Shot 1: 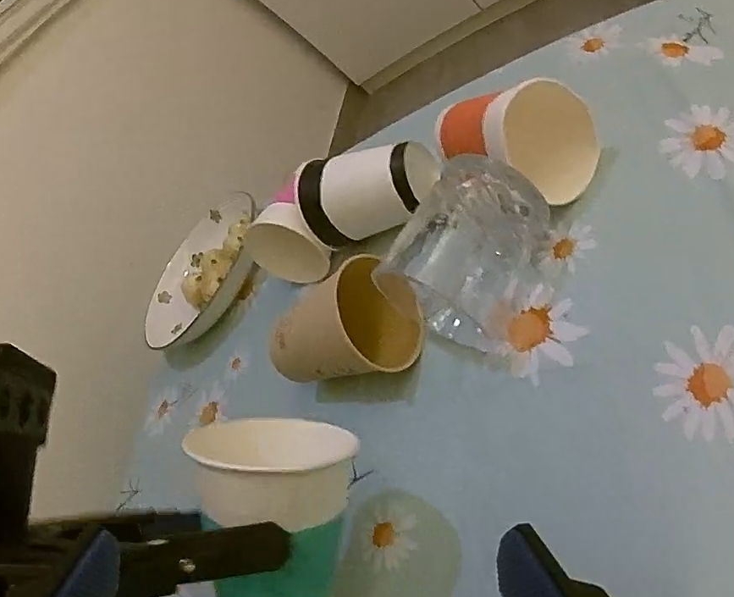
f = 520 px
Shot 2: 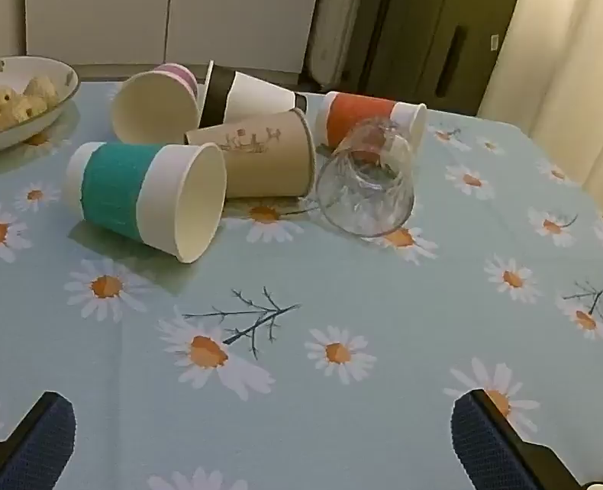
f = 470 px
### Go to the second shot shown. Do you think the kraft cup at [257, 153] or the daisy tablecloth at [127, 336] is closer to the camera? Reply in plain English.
Of the kraft cup at [257, 153] and the daisy tablecloth at [127, 336], the one in front from the camera's view is the daisy tablecloth.

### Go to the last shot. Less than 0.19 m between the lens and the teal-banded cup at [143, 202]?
no

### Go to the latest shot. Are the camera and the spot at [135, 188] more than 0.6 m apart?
no

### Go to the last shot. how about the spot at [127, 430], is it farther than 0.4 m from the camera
no

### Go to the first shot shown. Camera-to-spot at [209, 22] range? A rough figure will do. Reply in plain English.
The z-distance from the camera to the spot at [209, 22] is 1.3 m.

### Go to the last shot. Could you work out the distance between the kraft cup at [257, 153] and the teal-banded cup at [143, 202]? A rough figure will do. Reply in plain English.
The estimated distance from the teal-banded cup at [143, 202] to the kraft cup at [257, 153] is 0.1 m.

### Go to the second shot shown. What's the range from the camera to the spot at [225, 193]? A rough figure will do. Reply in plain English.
The spot at [225, 193] is at a depth of 0.3 m.

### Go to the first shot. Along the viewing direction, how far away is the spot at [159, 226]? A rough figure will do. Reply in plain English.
The spot at [159, 226] sits 1.0 m from the camera.

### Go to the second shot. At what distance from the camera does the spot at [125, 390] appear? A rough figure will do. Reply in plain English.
The camera's distance to the spot at [125, 390] comes out to 0.2 m.

